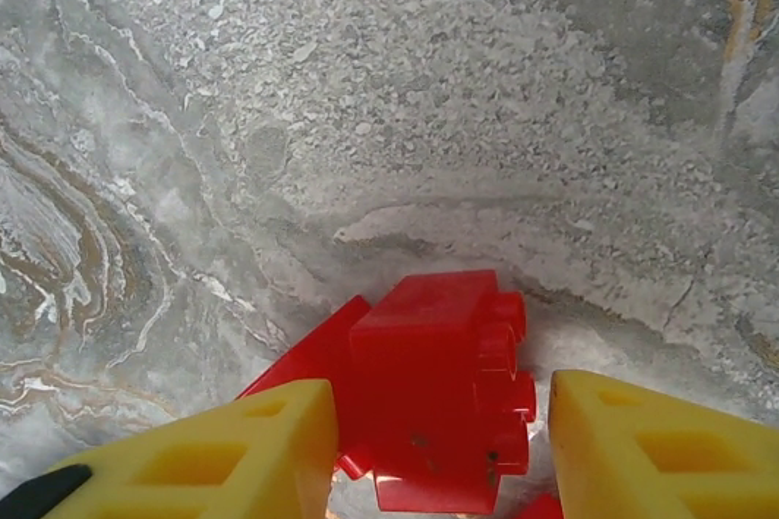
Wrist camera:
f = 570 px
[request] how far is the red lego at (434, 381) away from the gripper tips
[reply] About 0.8 cm
